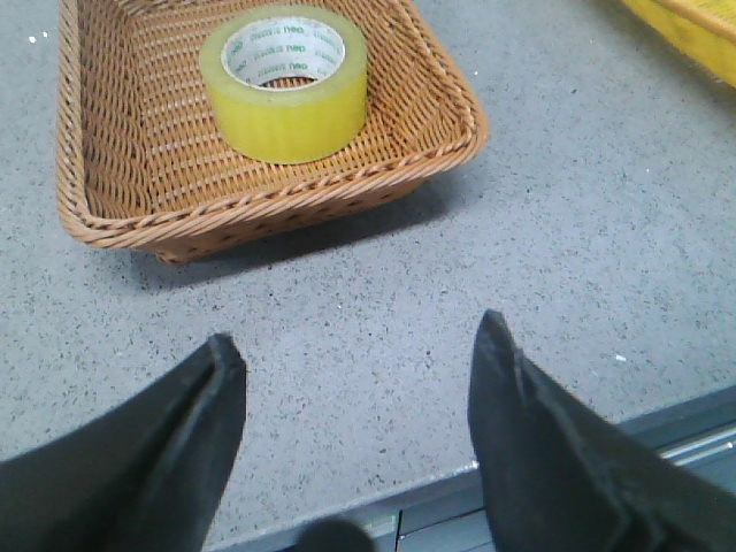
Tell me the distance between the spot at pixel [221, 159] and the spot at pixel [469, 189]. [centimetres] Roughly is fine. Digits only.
17
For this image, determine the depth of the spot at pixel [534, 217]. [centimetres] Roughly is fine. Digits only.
37
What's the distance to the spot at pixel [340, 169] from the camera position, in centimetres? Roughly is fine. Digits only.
38
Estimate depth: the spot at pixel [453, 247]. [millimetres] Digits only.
359
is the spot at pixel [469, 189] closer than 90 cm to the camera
yes
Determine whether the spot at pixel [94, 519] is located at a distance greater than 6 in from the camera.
no
